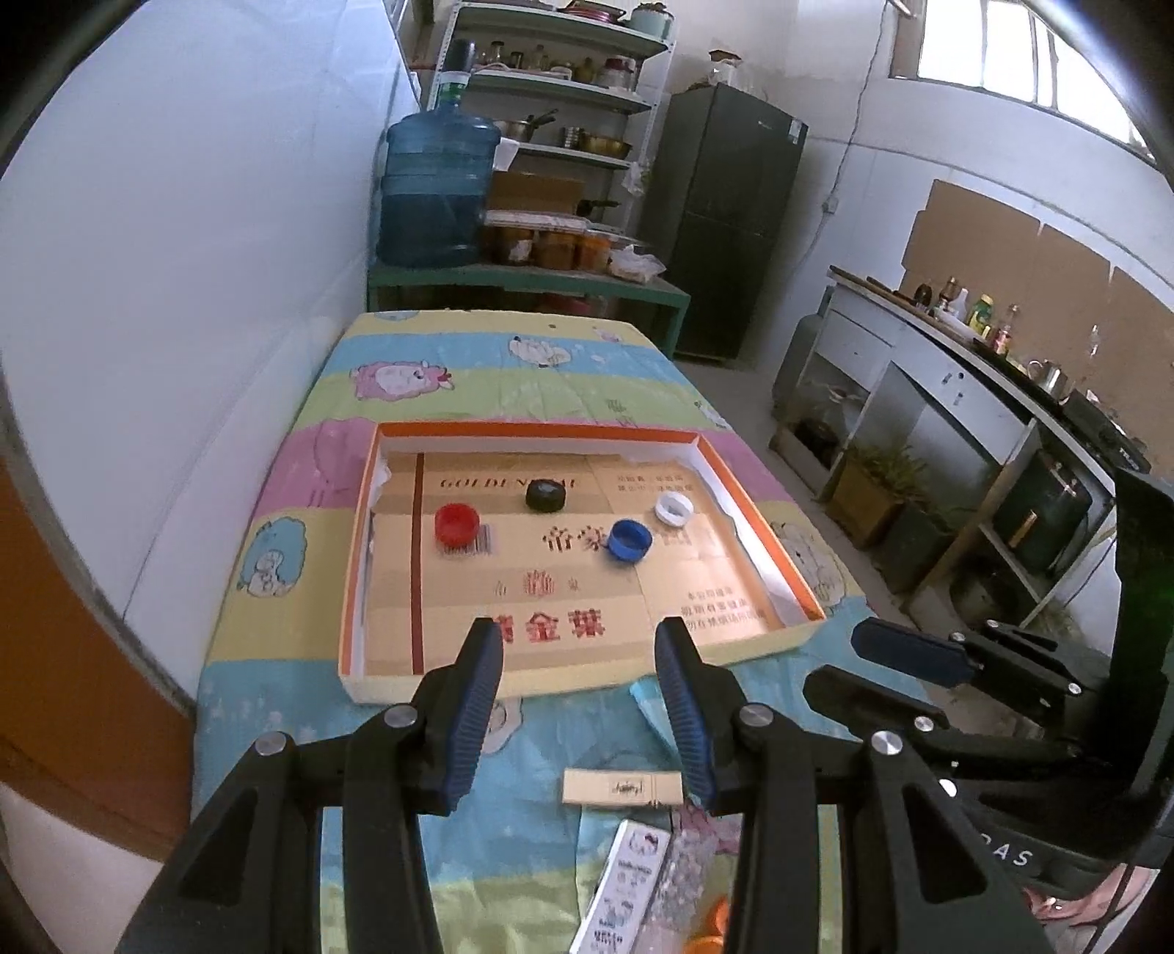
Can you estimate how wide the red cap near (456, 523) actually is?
3.0 centimetres

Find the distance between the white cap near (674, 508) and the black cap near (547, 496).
10.6 centimetres

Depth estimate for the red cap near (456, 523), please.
29.1 centimetres

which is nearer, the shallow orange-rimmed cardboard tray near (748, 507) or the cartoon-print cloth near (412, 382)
the shallow orange-rimmed cardboard tray

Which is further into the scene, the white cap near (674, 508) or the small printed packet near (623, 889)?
the white cap

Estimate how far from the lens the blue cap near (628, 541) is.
32.0 centimetres

